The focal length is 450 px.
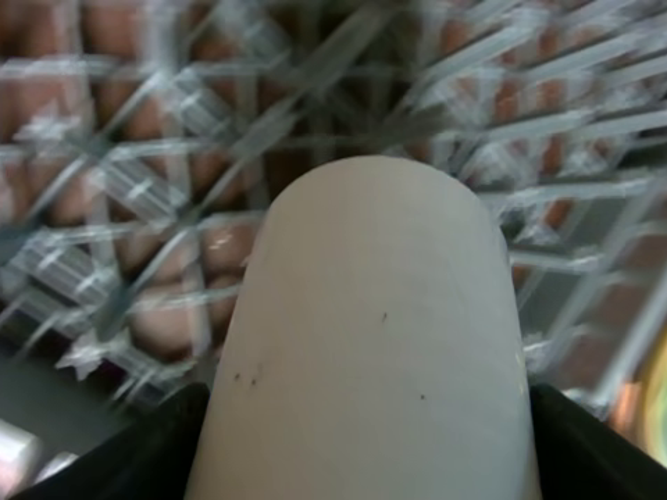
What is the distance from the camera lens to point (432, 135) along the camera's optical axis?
279 millimetres

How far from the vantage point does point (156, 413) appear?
80 mm

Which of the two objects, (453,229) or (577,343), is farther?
(577,343)

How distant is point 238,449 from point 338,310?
0.03m

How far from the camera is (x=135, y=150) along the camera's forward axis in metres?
0.23

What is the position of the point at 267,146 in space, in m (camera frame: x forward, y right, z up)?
(0.252, -0.036, 0.057)

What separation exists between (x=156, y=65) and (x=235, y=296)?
0.413 feet

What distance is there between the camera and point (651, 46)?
0.34m

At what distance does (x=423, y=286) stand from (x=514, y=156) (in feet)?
0.83

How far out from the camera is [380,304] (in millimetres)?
79

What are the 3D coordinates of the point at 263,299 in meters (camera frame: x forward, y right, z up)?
(0.088, -0.013, -0.010)

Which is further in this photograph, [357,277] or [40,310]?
[40,310]

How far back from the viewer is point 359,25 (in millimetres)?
259

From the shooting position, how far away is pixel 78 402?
0.23 meters

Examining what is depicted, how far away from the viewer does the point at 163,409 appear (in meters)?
0.08

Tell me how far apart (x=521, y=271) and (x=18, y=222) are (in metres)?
0.30

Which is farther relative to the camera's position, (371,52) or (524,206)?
(524,206)

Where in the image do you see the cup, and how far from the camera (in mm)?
[380, 334], 75 mm
